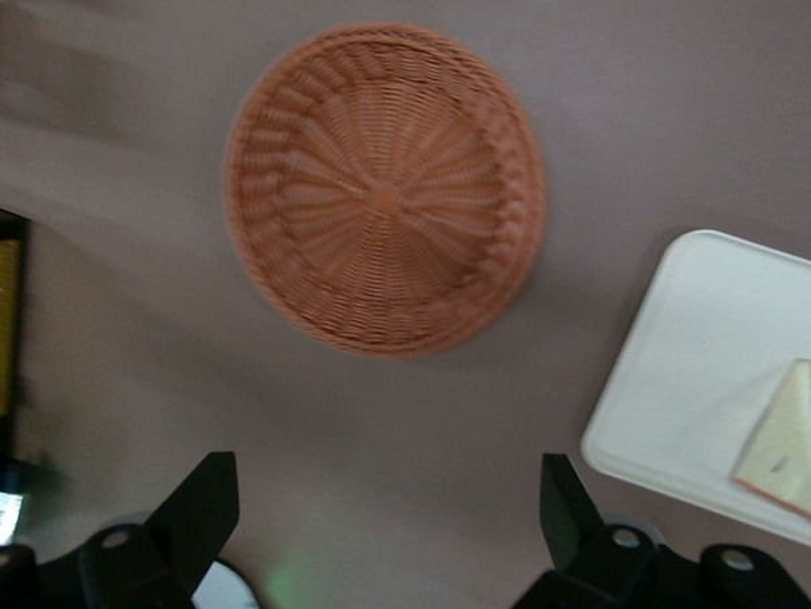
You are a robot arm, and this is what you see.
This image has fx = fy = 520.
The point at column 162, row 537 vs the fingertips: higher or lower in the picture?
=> lower
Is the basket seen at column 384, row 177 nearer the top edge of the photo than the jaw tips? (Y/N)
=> Y
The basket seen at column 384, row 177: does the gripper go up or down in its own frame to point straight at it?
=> up
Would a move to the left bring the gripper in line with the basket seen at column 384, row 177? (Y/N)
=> Y
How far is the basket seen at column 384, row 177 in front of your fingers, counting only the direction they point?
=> 357mm
